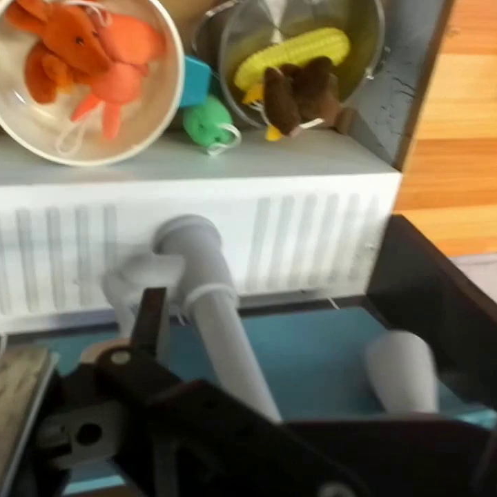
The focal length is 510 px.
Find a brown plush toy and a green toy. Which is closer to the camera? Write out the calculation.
Brown plush toy: pixel (67, 59), depth: about 31.8 cm
Green toy: pixel (208, 123), depth: about 36.5 cm
Compare the depths: 31.8 < 36.5
Closer to the camera: brown plush toy
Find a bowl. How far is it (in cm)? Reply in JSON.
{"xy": [33, 121], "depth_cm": 33.9}
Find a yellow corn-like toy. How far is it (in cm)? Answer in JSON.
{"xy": [322, 42], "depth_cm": 38.1}
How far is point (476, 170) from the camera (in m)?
0.40
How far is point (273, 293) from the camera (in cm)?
41.3
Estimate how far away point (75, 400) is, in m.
0.11
